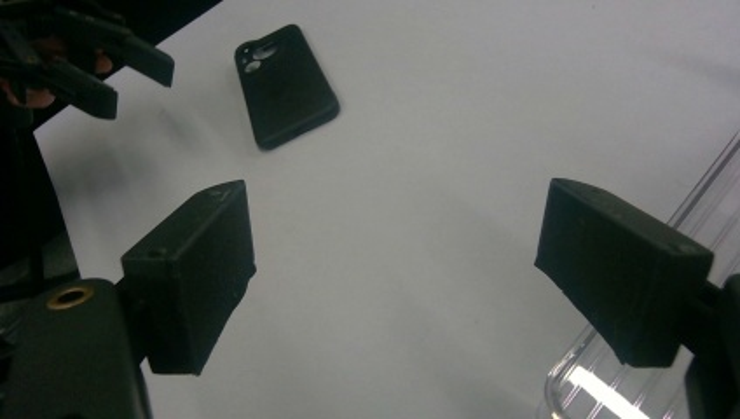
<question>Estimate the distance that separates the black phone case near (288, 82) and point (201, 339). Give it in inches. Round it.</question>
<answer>12in</answer>
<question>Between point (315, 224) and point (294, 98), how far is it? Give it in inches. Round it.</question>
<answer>5in</answer>
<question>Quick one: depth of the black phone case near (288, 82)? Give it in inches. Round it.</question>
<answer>14in</answer>
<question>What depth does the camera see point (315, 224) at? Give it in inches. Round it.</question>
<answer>10in</answer>
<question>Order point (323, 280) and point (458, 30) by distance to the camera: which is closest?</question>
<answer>point (323, 280)</answer>
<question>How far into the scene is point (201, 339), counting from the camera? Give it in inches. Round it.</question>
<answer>3in</answer>
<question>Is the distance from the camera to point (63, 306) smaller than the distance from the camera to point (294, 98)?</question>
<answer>yep</answer>
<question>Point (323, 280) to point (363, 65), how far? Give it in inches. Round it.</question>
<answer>8in</answer>
